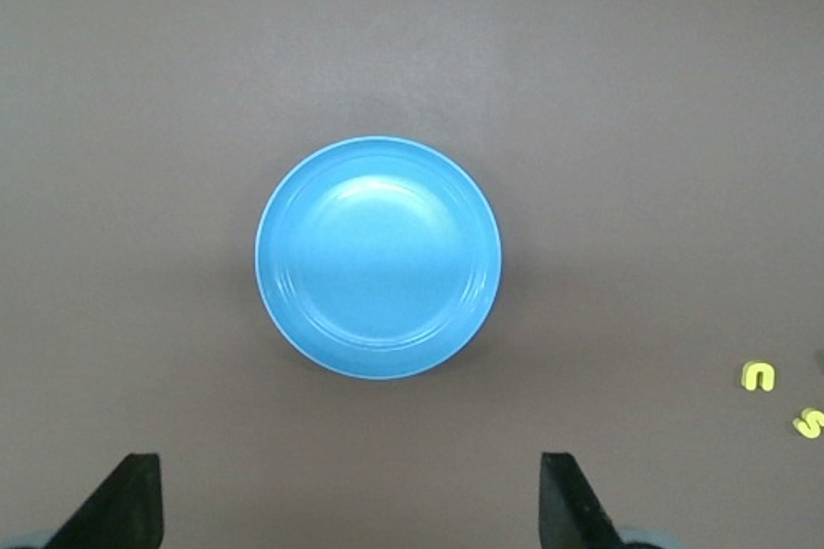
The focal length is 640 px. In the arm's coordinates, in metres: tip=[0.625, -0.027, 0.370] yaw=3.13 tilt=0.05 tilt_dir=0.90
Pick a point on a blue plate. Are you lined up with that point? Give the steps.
Blue plate: at (378, 249)
Going straight down, the gripper lands at: (394, 243)
Gap right in the image ≈ -0.013 m
Gap up in the image ≈ -0.005 m
Image right, in the arm's axes = (cos(yaw), sin(yaw)) = (cos(3.13), sin(3.13)) = (-1.000, 0.012)
Image up, in the arm's axes = (-sin(yaw), cos(yaw)) = (-0.012, -1.000)
Move = gap right · image right + gap up · image up = -0.013 · (-1.000, 0.012) + (-0.005) · (-0.012, -1.000) = (0.013, 0.005) m
Target = tip + move = (0.625, -0.027) + (0.013, 0.005) = (0.638, -0.022) m
Distance to move = √(0.013² + 0.005²) = 0.014 m
Lined up (within 0.02 m)? 0.014 < 0.02, so yes
